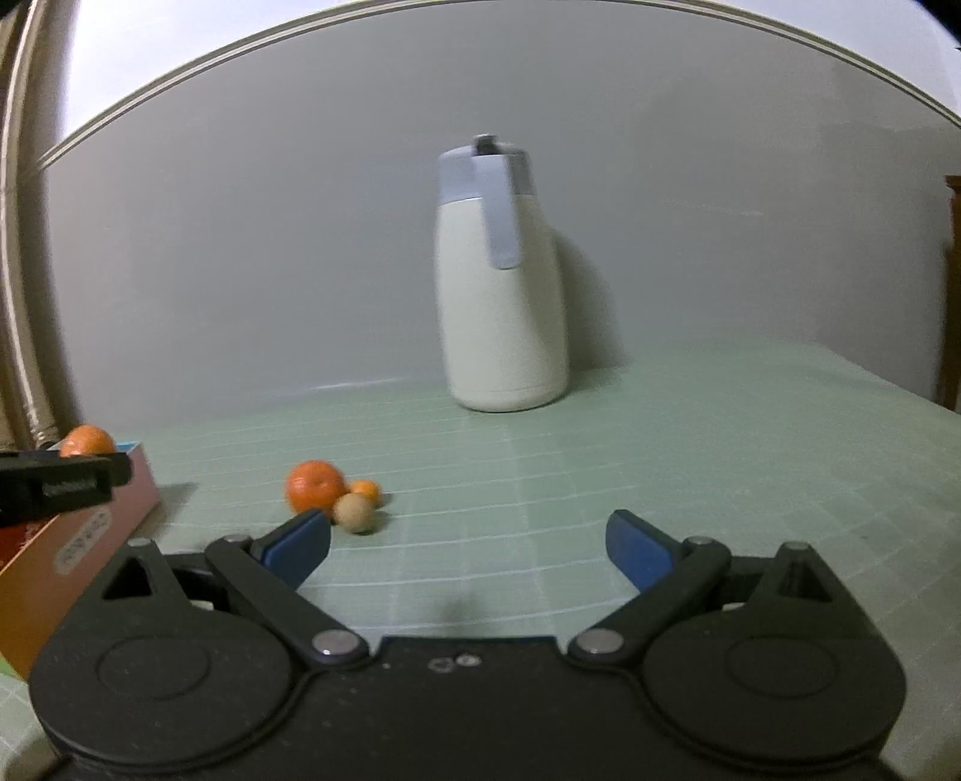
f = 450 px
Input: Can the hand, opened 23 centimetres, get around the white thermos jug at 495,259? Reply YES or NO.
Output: YES
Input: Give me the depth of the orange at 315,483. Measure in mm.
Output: 285 millimetres
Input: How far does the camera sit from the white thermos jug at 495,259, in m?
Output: 0.363 metres
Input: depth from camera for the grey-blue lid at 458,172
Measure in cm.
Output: 39.6 centimetres
